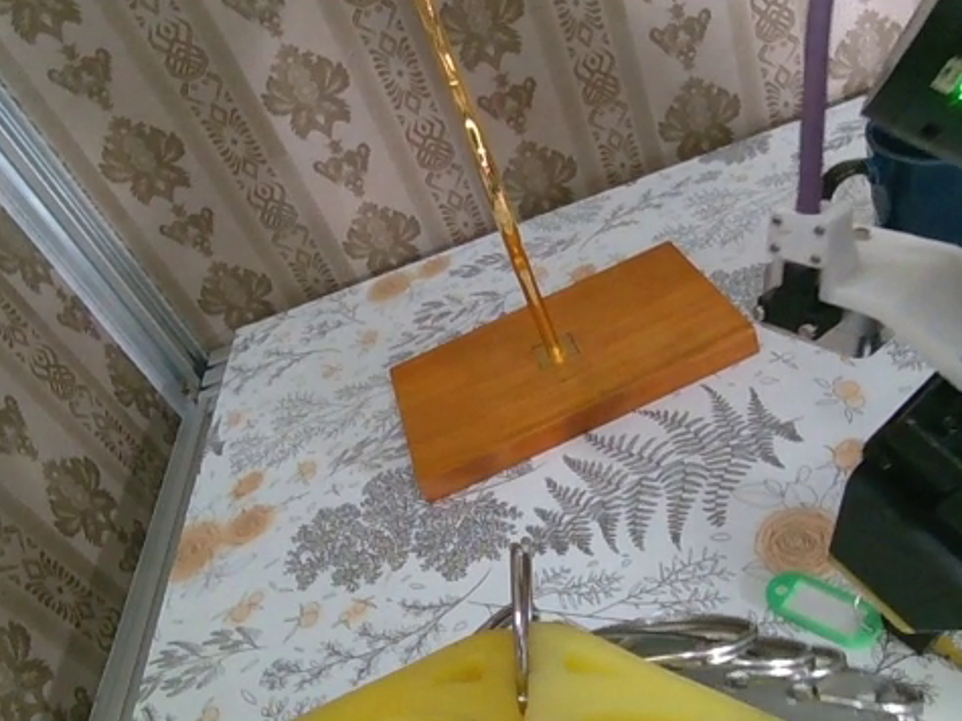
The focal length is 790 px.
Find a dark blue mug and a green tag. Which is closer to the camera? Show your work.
Dark blue mug: pixel (924, 195), depth ~ 40.4 cm
Green tag: pixel (821, 608), depth ~ 33.1 cm
Depths: 33.1 < 40.4
Answer: green tag
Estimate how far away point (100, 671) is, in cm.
51.6
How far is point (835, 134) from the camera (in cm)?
60.0
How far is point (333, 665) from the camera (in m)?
0.396
